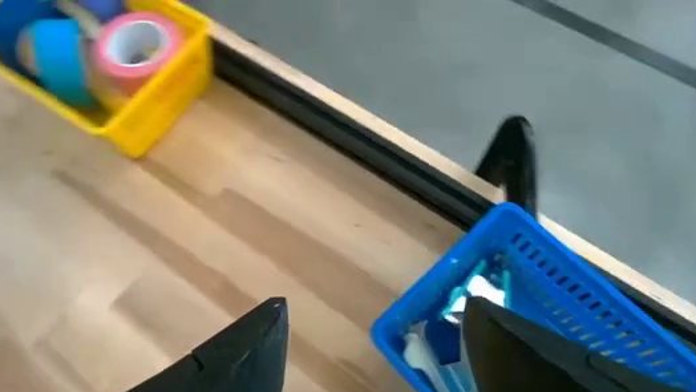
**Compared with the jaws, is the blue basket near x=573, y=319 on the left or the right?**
right

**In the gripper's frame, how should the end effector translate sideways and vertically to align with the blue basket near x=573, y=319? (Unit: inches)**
right by 5.1 inches, then down by 3.2 inches

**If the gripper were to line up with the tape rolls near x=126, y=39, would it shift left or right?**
left

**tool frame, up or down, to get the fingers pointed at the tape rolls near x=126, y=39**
up

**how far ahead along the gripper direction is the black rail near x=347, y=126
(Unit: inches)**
9.0 inches

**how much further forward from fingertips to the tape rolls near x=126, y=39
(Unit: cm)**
23.3 centimetres

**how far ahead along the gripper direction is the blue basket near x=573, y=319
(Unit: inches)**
5.1 inches

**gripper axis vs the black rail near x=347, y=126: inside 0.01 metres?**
no

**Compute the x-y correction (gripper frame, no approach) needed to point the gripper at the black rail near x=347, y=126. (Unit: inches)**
left by 0.3 inches, then up by 0.9 inches

